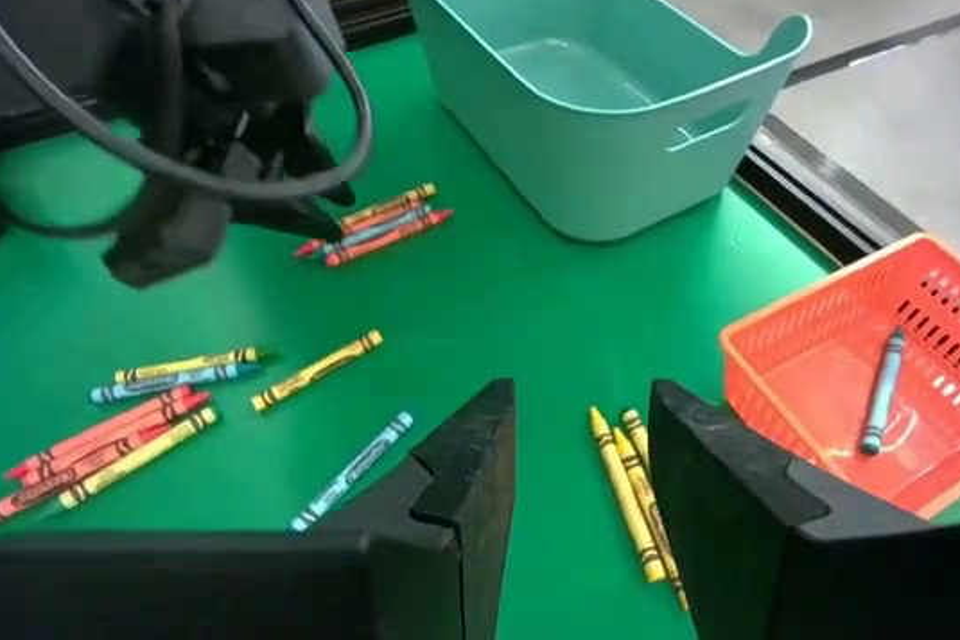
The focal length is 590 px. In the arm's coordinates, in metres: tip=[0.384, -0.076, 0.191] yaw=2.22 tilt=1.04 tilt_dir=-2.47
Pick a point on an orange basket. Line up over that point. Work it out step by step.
Orange basket: pixel (901, 382)
Spot straight below the gripper: (575, 628)
Gap right in the image ≈ 0.192 m
Gap up in the image ≈ 0.123 m
Image right, in the arm's axes = (cos(yaw), sin(yaw)) = (cos(2.22), sin(2.22)) = (-0.605, 0.797)
Image up, in the arm's axes = (-sin(yaw), cos(yaw)) = (-0.797, -0.605)
Move = gap right × image right + gap up × image up = 0.192 × (-0.605, 0.797) + 0.123 × (-0.797, -0.605) = (-0.214, 0.079) m
Target = tip + move = (0.384, -0.076) + (-0.214, 0.079) = (0.170, 0.003) m
Length of the move = √((-0.214)² + 0.079²) = 0.228 m
Already lined up (within 0.02 m)? 0.228 ≥ 0.02, so no
